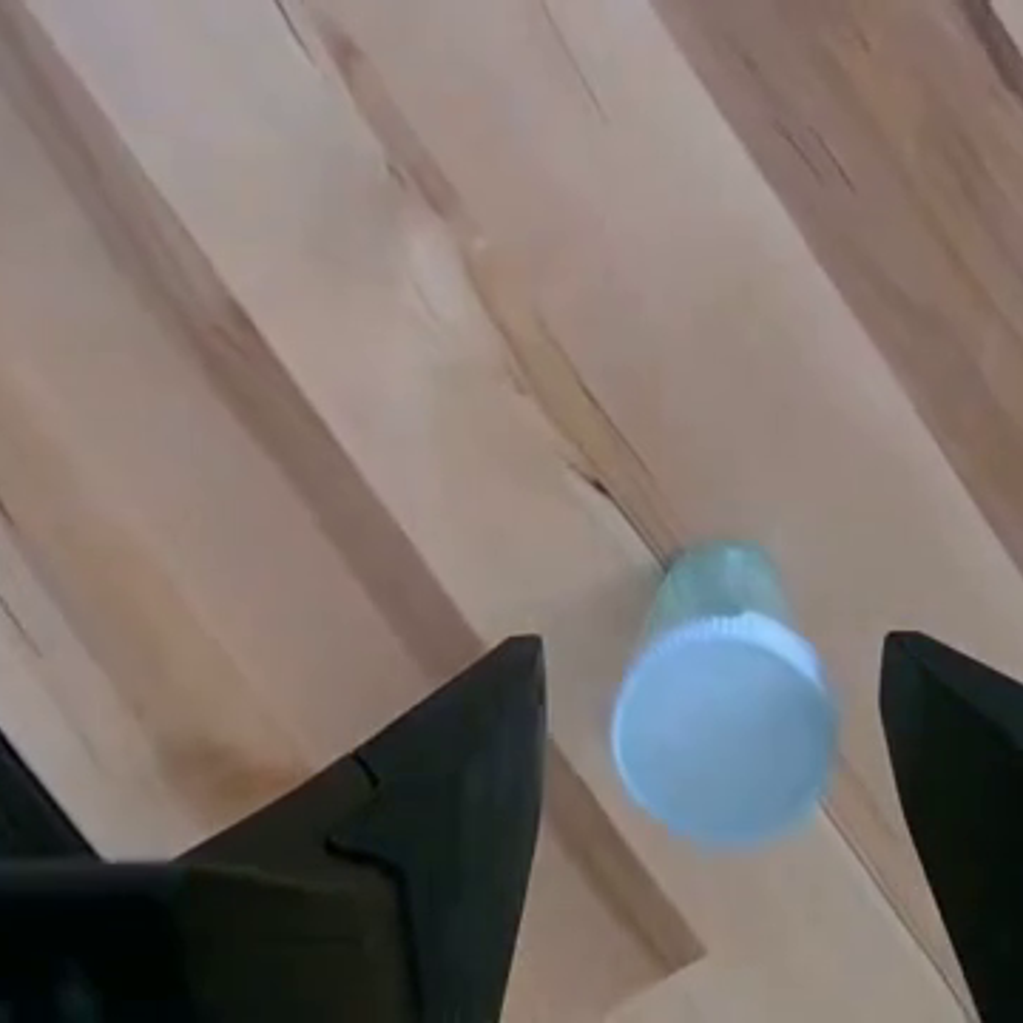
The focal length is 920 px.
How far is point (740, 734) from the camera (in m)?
0.101
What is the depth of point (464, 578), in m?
0.170
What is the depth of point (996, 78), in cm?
14.6
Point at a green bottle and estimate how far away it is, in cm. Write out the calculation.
Pixel: (726, 708)
Opposite edges: (618, 694), (831, 694)
Size in the image = 831 - 618 = 213 px
True size ≈ 2.3 cm
Distance from the camera = focal length · true size / size in the image = 920 · 2.3 / 213 = 9.9 cm
